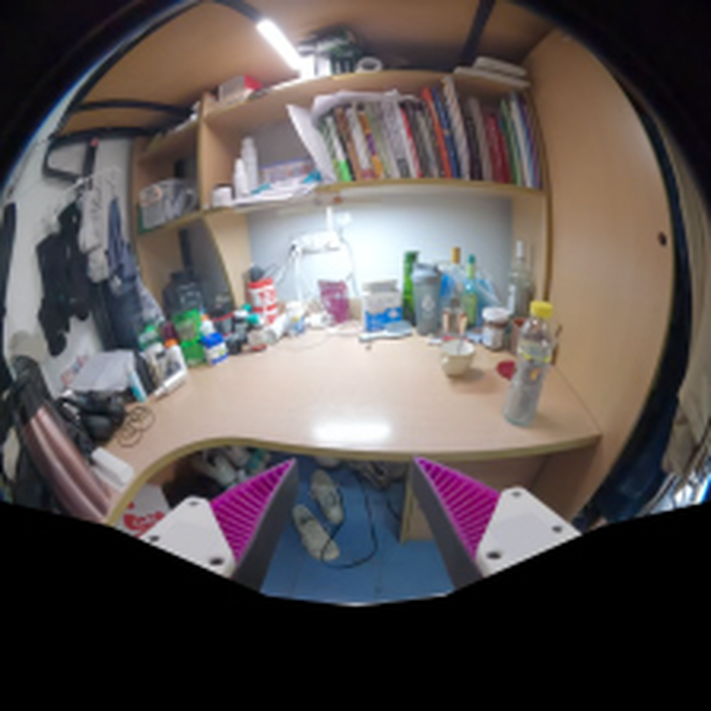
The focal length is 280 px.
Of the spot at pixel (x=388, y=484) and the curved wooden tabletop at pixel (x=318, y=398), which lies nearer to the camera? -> The curved wooden tabletop at pixel (x=318, y=398).
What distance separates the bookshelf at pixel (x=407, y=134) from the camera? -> Roughly 56 centimeters.
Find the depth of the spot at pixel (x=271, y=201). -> Roughly 60 centimeters.
